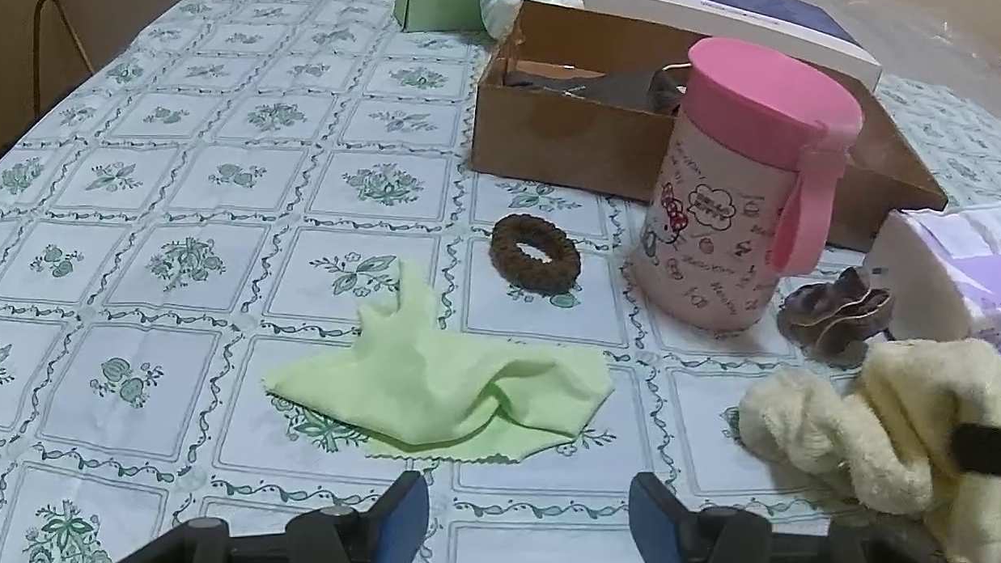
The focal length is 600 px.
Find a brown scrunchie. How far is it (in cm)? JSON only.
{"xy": [552, 276], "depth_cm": 31.2}
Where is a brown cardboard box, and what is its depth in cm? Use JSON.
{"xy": [547, 137], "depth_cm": 36.4}
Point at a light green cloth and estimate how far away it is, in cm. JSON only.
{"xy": [422, 389], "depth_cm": 24.5}
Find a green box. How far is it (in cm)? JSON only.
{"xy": [430, 2], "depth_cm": 55.0}
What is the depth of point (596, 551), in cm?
22.5
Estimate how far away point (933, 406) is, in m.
0.207
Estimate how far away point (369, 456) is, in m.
0.238
